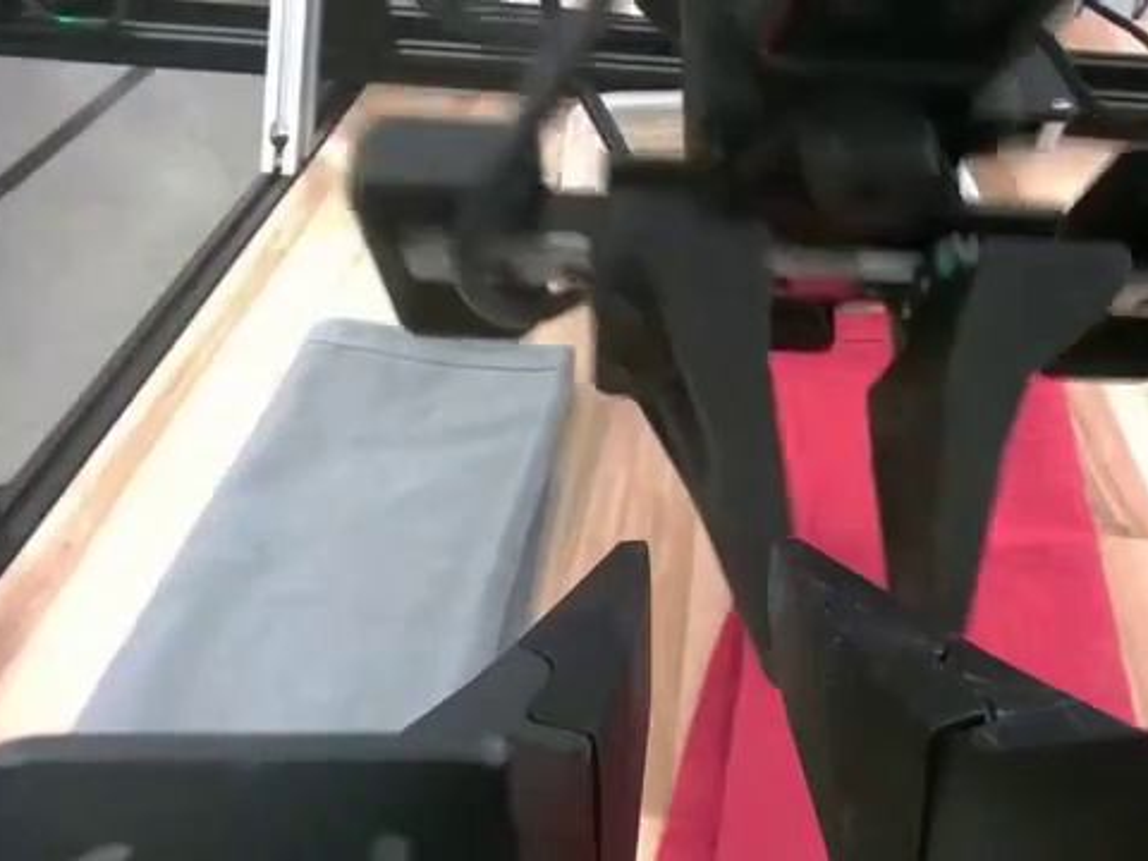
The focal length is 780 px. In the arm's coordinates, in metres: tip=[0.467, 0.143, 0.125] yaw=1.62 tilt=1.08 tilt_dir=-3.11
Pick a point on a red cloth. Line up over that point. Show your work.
Red cloth: at (742, 811)
Going straight down, the gripper lands at: (658, 829)
Gap right in the picture ≈ 0.021 m
Gap up in the picture ≈ 0.002 m
Picture right, in the arm's axes = (cos(yaw), sin(yaw)) = (cos(1.62), sin(1.62)) = (-0.049, 0.999)
Picture up, in the arm's axes = (-sin(yaw), cos(yaw)) = (-0.999, -0.049)
Move = gap right × picture right + gap up × picture up = 0.021 × (-0.049, 0.999) + 0.002 × (-0.999, -0.049) = (-0.003, 0.021) m
Target = tip + move = (0.467, 0.143) + (-0.003, 0.021) = (0.464, 0.164) m
Distance to move = √((-0.003)² + 0.021²) = 0.021 m
Already lined up (within 0.02 m)? 0.021 ≥ 0.02, so no
